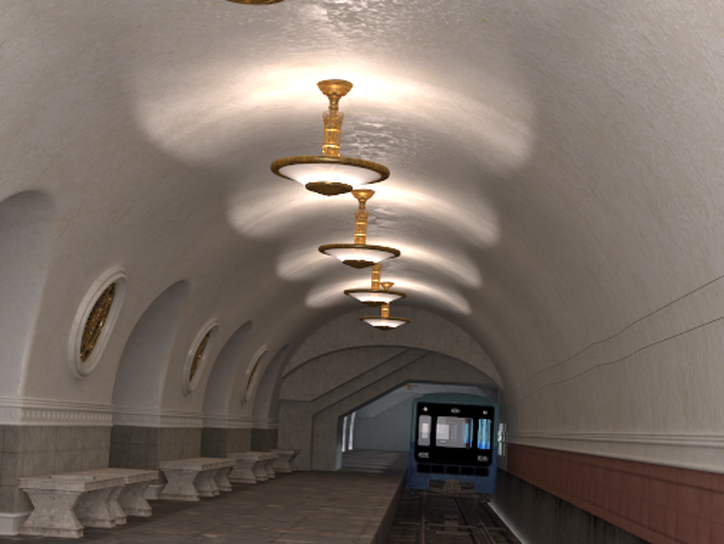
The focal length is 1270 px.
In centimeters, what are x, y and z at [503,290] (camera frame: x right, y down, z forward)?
(210, 28, 1894)

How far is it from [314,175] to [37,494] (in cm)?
385

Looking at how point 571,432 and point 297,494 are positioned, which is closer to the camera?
point 571,432

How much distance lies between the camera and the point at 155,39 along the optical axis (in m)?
8.92

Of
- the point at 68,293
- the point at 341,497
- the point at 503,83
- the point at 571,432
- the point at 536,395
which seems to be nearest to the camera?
the point at 503,83

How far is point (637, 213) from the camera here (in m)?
9.37

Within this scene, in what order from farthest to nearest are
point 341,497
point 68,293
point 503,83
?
point 341,497 → point 68,293 → point 503,83

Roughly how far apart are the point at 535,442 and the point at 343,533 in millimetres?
9654

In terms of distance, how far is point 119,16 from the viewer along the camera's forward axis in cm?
829

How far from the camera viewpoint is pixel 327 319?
1148 inches

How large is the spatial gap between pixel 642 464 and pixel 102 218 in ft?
17.7

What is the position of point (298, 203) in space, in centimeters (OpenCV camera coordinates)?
(-79, -86, 1589)

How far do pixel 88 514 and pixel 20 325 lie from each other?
2266 mm

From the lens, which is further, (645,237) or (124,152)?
(124,152)

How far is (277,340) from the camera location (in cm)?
2611

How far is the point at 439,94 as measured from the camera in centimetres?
1052

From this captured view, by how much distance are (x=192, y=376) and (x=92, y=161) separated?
30.1 feet

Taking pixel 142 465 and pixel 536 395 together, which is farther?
pixel 536 395

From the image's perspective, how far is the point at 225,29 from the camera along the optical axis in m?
9.15

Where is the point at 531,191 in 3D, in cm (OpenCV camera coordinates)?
(158, -75, 1204)

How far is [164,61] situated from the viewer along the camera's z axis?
939cm

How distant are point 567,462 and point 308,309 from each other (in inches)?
370

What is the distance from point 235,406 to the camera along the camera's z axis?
2406 centimetres
